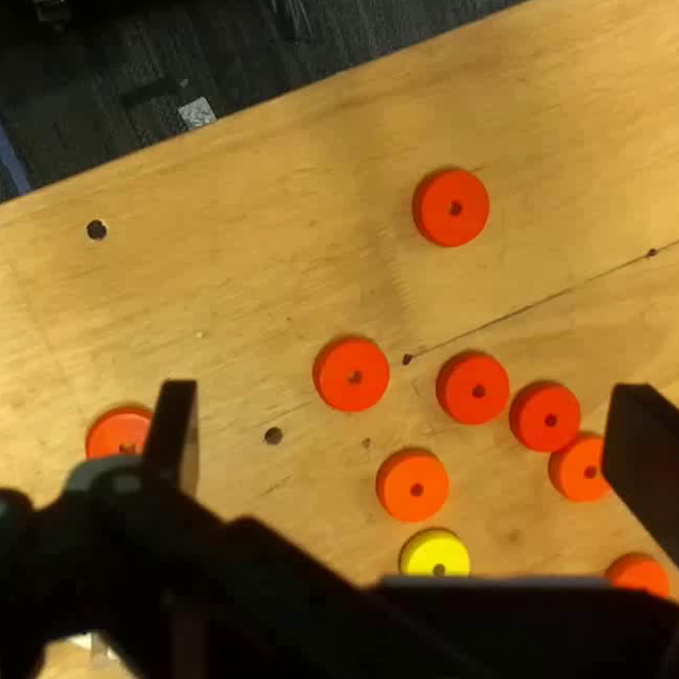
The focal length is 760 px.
How wide is the orange disc at x=409, y=479, for grasping purposes?
To grasp the orange disc at x=409, y=479, the gripper must open about 38 millimeters.

